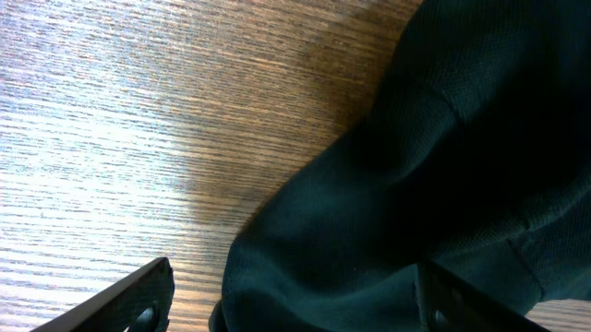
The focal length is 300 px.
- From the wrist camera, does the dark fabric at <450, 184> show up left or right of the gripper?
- Hmm, right.
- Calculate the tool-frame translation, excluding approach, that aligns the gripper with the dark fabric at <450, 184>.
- It's 52 mm to the right and 23 mm up.
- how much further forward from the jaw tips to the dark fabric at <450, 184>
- Approximately 17 mm.
